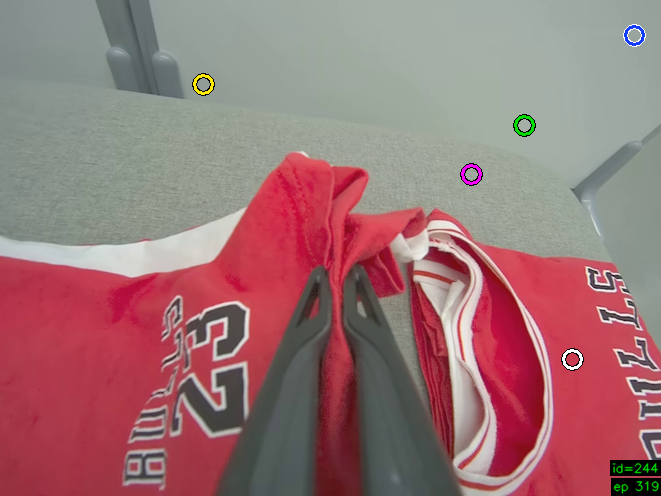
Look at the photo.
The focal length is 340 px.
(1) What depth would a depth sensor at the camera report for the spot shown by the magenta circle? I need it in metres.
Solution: 0.350
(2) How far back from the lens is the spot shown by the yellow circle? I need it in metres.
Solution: 0.592
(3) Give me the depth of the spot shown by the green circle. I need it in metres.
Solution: 0.679
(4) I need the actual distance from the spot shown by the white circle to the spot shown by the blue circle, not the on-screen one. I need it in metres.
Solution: 0.614
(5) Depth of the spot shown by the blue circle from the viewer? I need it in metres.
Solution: 0.530
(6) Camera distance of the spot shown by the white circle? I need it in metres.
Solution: 0.221
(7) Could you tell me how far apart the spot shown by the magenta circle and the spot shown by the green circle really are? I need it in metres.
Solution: 0.442
